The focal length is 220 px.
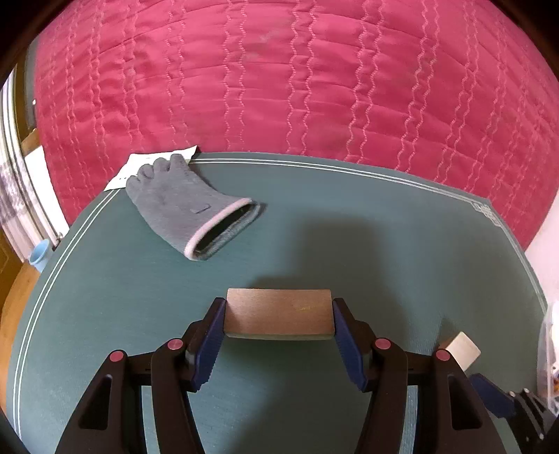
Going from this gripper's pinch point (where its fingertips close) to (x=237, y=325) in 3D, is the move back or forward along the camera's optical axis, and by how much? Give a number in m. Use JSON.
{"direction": "back", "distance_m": 0.019}

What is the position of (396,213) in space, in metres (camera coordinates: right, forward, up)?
(0.148, 0.245, 0.041)

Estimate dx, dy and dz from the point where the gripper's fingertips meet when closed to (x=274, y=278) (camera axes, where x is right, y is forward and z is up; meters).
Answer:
(-0.005, 0.042, 0.008)

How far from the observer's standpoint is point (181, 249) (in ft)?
0.537

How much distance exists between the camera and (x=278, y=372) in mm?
122

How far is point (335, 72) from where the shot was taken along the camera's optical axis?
238mm

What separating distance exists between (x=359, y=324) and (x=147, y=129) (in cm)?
42.6

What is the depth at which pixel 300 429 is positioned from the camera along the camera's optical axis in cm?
9.5

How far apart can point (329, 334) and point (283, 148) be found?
0.995 feet

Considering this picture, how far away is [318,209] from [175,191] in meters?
0.164

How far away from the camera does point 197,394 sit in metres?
0.106

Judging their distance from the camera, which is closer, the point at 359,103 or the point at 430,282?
the point at 430,282

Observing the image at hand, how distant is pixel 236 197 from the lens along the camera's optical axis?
0.223 metres

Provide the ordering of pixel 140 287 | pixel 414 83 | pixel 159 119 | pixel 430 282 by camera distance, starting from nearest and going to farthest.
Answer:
1. pixel 140 287
2. pixel 430 282
3. pixel 414 83
4. pixel 159 119

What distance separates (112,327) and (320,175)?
0.302m

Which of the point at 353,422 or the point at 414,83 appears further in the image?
the point at 414,83

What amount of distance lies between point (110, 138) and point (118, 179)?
135 mm

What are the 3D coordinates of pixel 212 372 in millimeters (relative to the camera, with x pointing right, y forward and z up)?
(-44, 118, -82)

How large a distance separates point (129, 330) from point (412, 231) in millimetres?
304

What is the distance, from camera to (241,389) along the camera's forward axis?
11.2 centimetres

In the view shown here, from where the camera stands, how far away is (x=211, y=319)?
9.8cm

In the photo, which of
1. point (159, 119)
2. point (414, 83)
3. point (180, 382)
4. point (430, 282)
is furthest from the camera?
point (159, 119)

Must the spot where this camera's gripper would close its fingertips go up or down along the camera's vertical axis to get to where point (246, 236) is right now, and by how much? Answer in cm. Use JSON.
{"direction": "up", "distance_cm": 4.3}

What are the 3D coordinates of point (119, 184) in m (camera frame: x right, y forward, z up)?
(-0.253, 0.259, 0.095)

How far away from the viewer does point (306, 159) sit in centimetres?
32.3

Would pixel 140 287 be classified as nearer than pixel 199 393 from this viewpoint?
No

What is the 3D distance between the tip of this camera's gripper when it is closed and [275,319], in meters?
0.018
